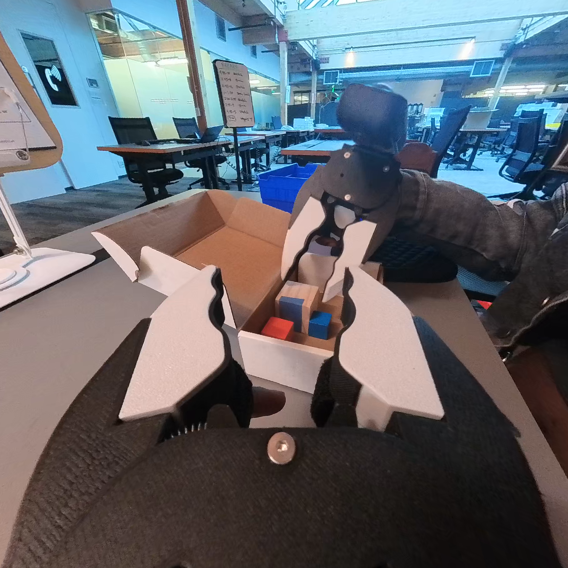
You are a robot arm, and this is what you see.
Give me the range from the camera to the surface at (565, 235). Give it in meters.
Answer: ~0.255 meters
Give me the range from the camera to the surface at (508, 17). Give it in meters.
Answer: ~4.142 meters
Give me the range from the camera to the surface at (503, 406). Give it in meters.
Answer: ~0.192 meters
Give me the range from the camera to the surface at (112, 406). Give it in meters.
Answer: ~0.061 meters
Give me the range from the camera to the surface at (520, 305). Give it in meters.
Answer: ~0.294 meters
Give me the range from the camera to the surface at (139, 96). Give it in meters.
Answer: ~4.291 meters
